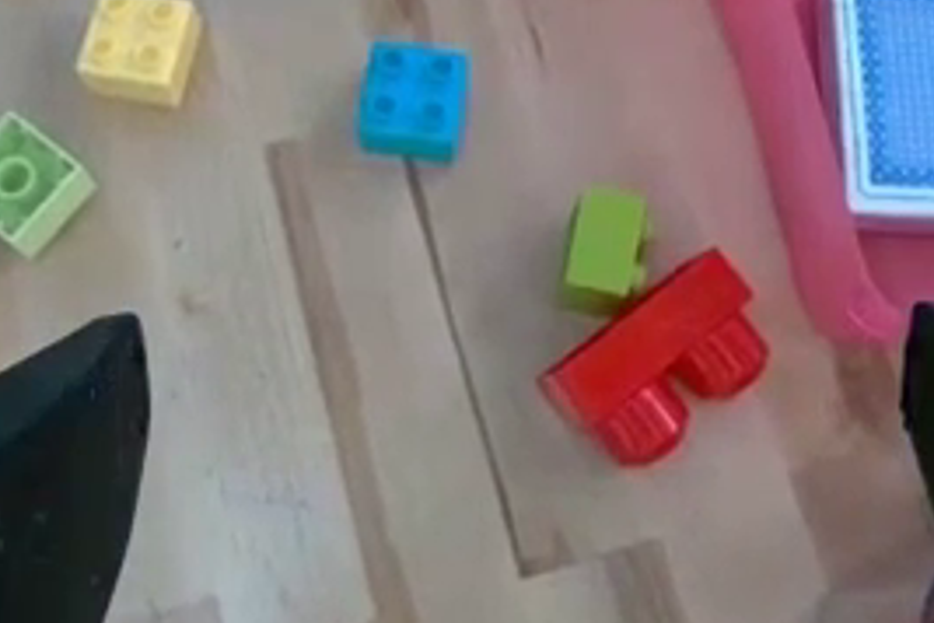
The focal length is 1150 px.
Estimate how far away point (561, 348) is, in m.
0.36
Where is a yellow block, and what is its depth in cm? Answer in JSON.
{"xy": [138, 47], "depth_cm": 37.1}
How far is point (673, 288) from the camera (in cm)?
33.2
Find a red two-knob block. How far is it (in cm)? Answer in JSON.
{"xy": [655, 362], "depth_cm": 32.7}
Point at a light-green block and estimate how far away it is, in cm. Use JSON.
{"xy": [15, 187], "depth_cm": 35.9}
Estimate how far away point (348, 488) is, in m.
0.34
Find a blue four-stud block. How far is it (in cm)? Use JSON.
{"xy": [414, 103], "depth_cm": 36.5}
